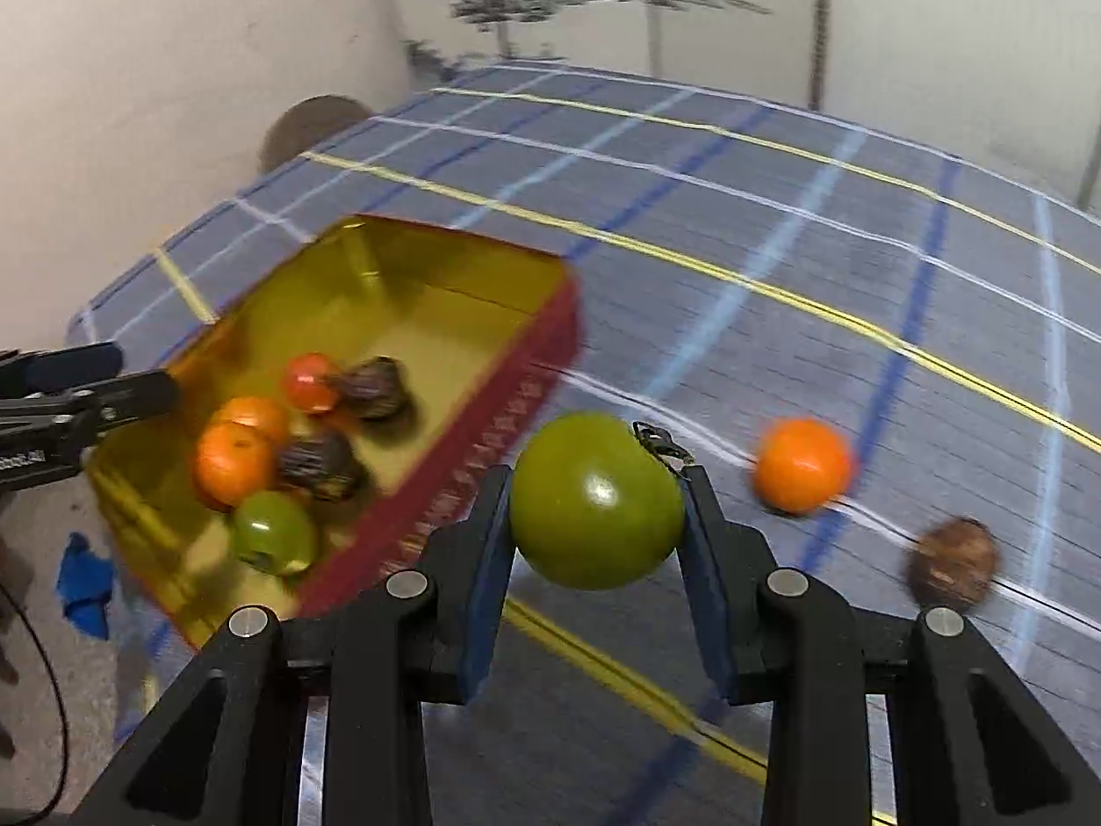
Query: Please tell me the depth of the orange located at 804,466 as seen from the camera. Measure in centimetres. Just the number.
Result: 18.5
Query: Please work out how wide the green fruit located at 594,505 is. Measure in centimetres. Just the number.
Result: 3.4
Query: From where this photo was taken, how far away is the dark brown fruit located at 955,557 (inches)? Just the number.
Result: 6.0
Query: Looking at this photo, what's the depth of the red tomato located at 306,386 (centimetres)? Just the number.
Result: 24.6
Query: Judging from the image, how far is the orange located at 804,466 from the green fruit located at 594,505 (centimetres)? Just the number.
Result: 12.3
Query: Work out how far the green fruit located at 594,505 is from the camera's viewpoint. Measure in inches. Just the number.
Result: 3.6
